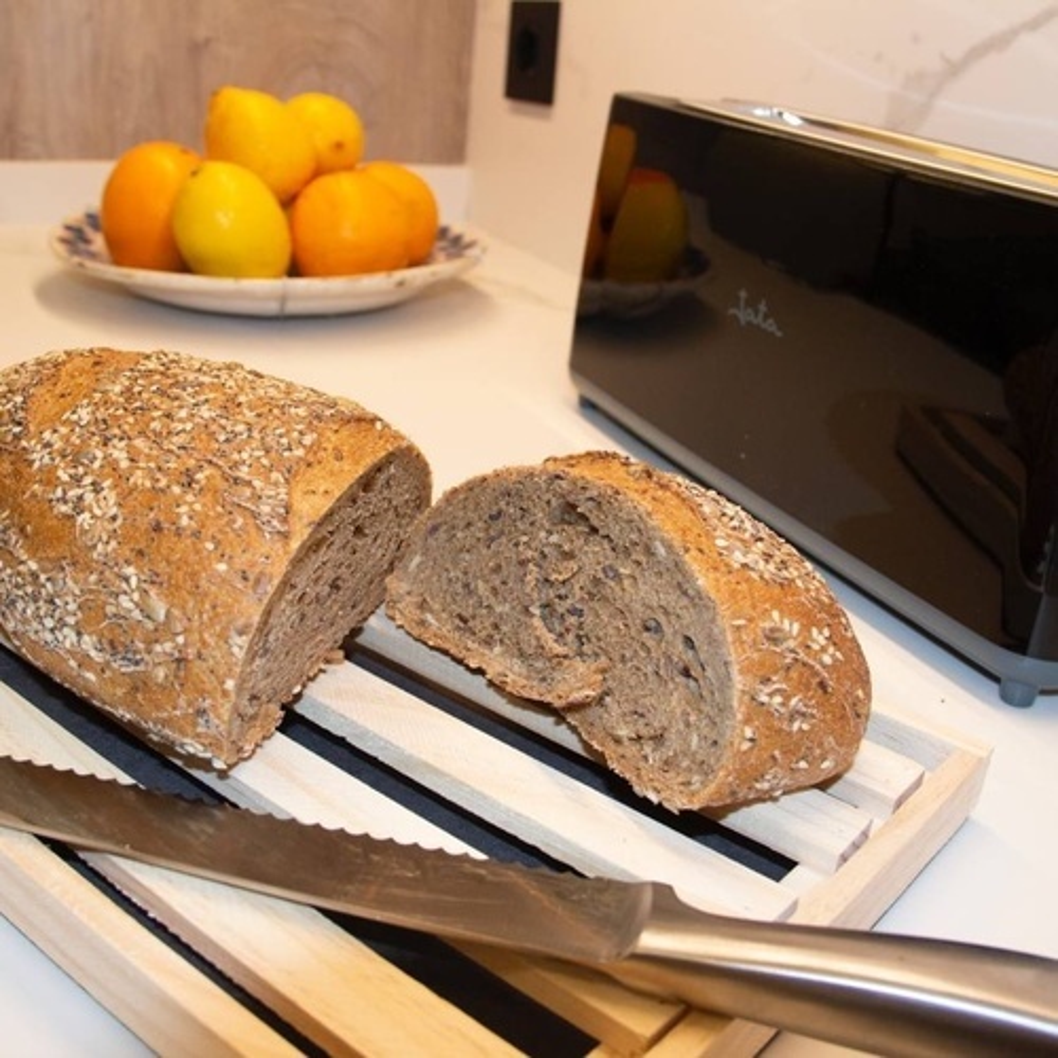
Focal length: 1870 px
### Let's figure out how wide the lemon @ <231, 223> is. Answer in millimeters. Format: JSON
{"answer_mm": 63}

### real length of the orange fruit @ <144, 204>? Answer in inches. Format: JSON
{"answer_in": 3.0}

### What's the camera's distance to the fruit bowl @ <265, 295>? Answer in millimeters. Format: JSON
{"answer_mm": 1092}

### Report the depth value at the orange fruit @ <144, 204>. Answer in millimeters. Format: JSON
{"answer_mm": 1104}

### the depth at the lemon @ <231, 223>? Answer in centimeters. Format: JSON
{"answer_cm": 107.4}

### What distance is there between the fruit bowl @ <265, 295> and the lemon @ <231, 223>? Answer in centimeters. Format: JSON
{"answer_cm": 4.6}

